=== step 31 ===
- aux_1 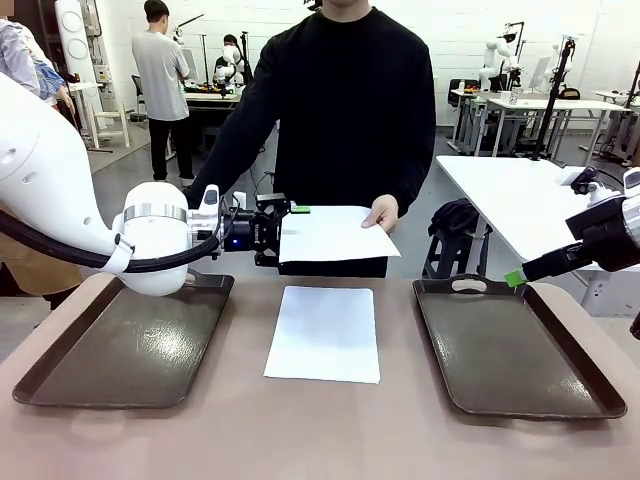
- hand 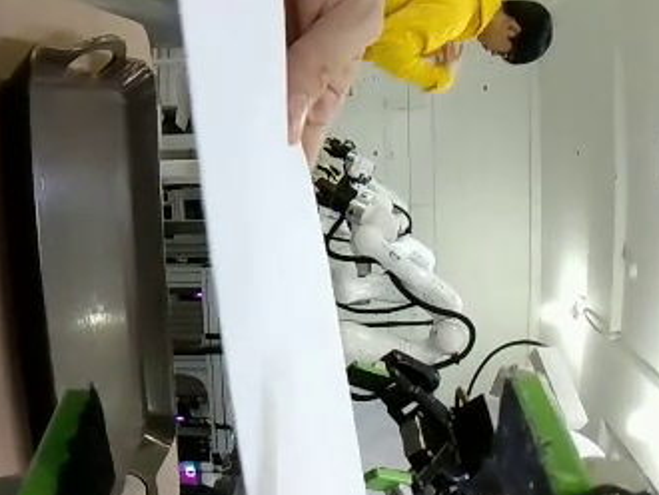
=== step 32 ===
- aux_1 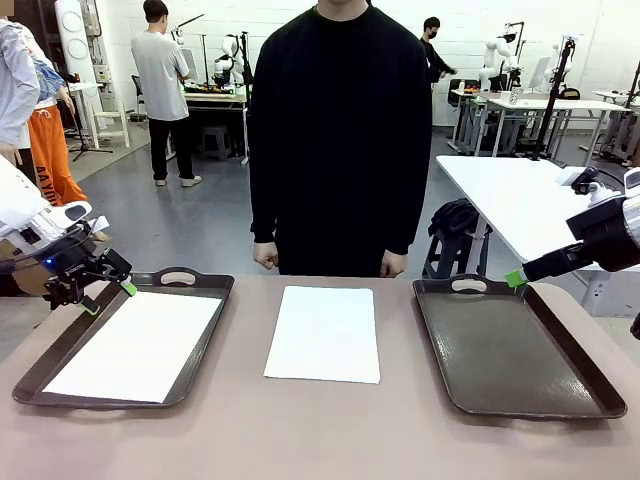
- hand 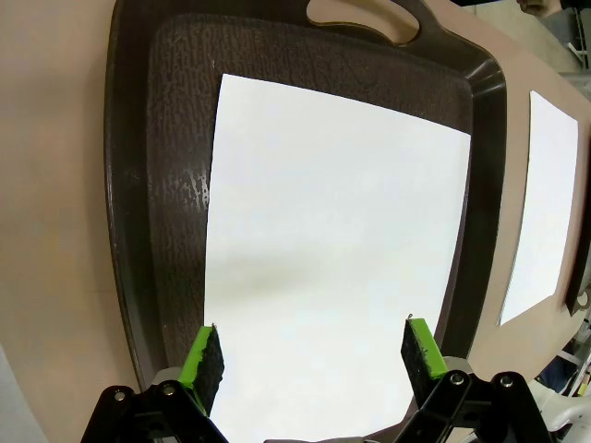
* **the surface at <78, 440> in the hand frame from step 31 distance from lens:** 12 cm
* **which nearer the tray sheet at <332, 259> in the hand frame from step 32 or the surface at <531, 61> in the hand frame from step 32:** the tray sheet at <332, 259> in the hand frame from step 32
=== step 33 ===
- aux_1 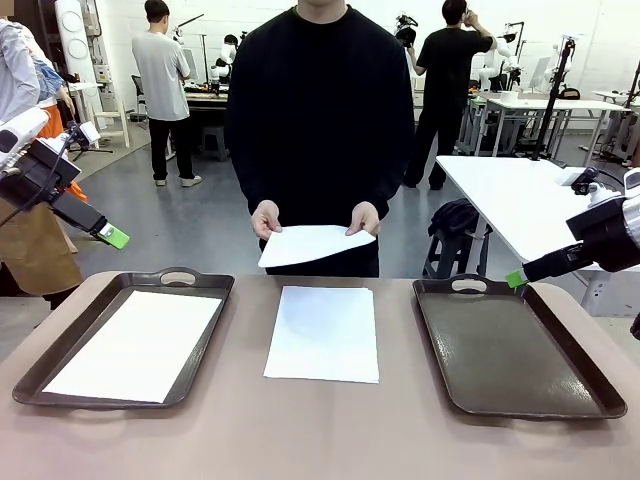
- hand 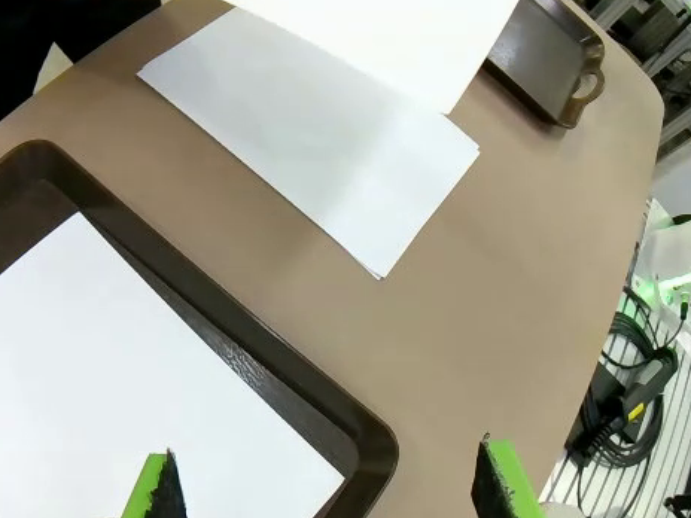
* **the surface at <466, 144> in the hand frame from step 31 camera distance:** 527 cm
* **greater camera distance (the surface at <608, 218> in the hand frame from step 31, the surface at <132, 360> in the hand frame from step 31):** the surface at <608, 218> in the hand frame from step 31
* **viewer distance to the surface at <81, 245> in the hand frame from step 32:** 15 cm
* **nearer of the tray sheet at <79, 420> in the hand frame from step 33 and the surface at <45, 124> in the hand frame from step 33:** the tray sheet at <79, 420> in the hand frame from step 33
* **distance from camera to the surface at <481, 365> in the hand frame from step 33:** 49 cm
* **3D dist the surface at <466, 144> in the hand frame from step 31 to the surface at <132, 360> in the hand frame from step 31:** 483 cm
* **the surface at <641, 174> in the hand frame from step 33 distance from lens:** 71 cm
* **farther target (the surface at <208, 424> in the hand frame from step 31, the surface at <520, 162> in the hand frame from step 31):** the surface at <520, 162> in the hand frame from step 31
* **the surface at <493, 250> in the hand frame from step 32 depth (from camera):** 26 cm
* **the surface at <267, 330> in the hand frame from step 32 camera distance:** 21 cm
